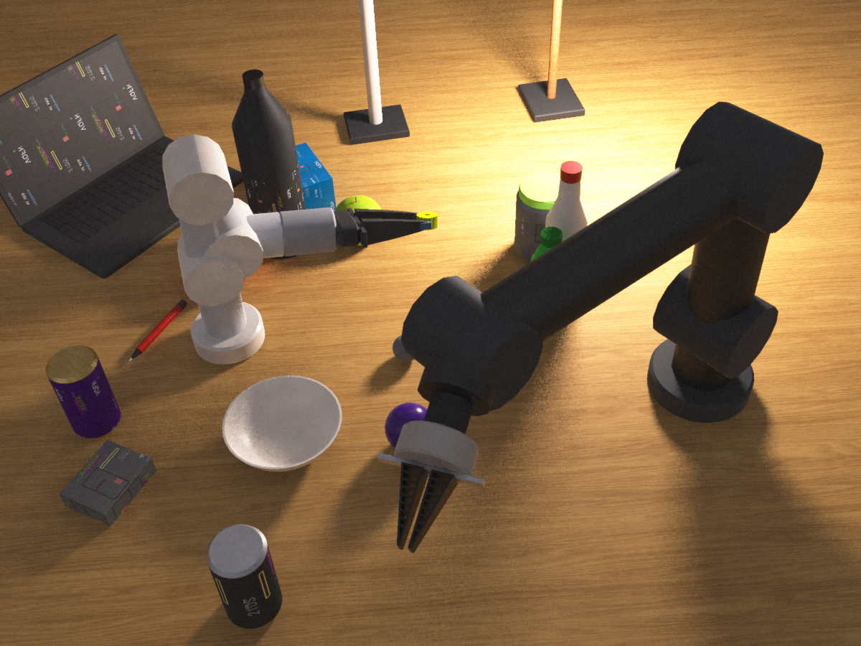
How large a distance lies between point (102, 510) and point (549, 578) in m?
0.554

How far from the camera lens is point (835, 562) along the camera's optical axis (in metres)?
1.118

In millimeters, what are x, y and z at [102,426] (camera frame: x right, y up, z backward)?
(-442, -140, -1273)

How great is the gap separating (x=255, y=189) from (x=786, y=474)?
0.855 metres

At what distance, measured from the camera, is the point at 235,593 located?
1.021 m

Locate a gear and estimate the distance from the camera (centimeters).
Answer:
(428, 217), 134.7 centimeters

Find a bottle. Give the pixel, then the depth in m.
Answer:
(266, 151), 1.384 m

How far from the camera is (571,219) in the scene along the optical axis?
4.377 ft

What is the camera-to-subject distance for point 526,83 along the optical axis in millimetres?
1856

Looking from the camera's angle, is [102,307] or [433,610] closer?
[433,610]

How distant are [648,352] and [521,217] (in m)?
0.285

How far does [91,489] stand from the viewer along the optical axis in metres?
1.191

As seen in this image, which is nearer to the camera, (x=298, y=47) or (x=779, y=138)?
(x=779, y=138)

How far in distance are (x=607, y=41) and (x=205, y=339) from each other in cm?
112.1

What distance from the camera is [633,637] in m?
1.061

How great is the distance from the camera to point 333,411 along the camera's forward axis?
49.85 inches

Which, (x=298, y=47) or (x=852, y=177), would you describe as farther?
(x=298, y=47)

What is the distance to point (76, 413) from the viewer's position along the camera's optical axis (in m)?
1.243

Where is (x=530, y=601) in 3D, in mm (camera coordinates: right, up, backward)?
(116, -323, -1096)
